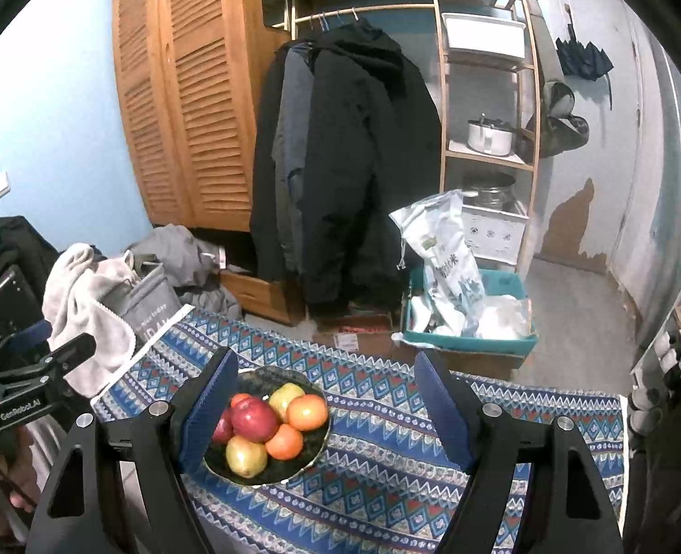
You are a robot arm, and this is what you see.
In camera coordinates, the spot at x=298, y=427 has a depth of 388mm.
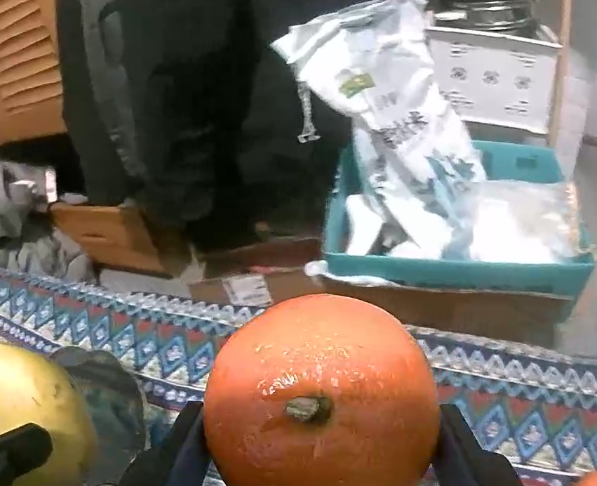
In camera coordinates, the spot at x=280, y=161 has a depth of 668mm.
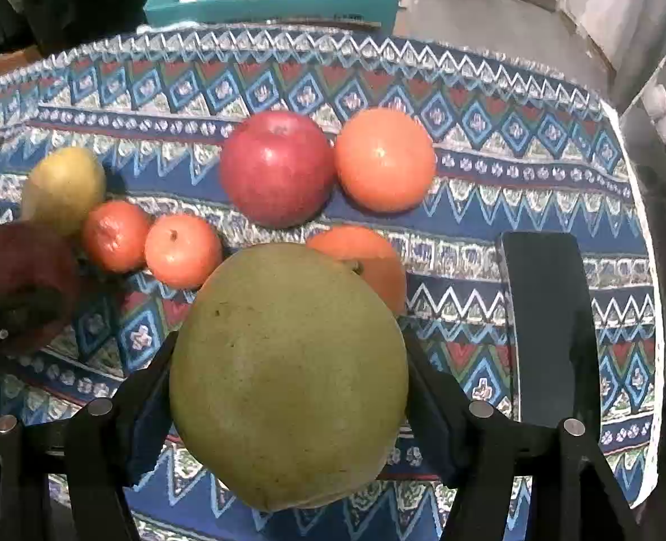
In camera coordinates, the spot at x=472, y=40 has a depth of 874mm.
